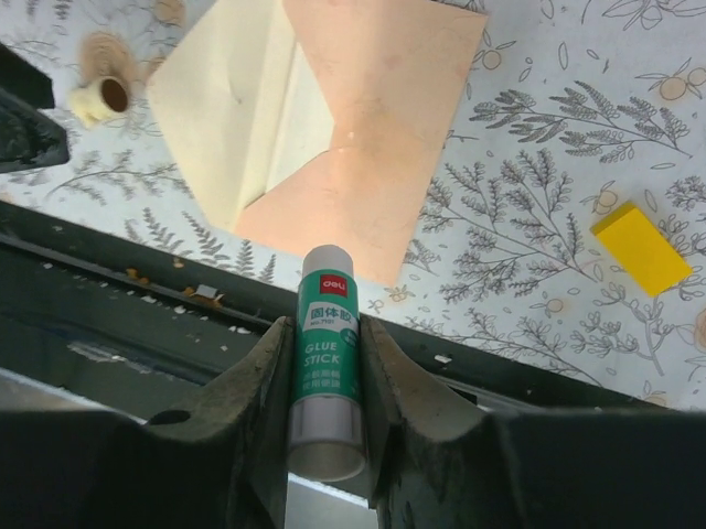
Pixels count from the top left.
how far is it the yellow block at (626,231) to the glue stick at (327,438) ~22.5 cm.
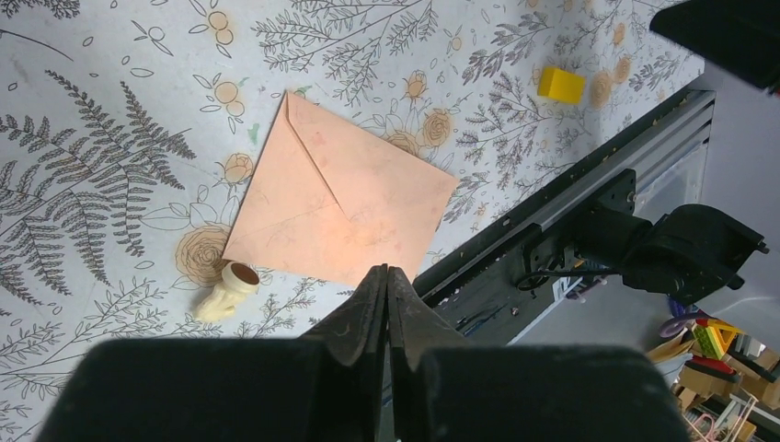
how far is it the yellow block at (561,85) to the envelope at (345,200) ~23.2 cm.
